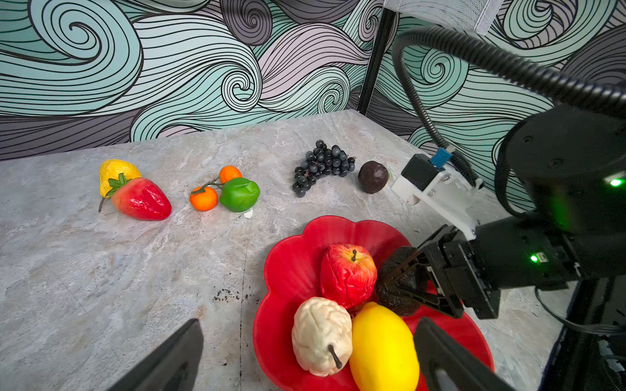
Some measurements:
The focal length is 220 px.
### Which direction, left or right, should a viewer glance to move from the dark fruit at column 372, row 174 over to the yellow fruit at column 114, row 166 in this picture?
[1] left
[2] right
1

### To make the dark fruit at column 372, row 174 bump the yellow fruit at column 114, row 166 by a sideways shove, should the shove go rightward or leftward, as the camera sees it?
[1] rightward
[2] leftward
2

